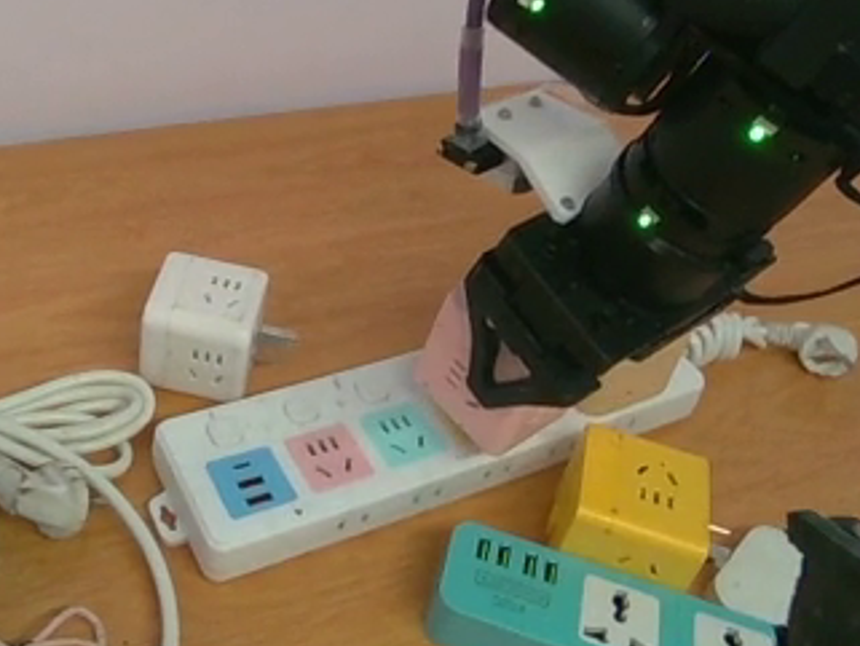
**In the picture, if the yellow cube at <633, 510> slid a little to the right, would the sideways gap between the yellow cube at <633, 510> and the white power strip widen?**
Yes

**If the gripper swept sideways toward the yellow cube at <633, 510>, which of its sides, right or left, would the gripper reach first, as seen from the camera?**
Left

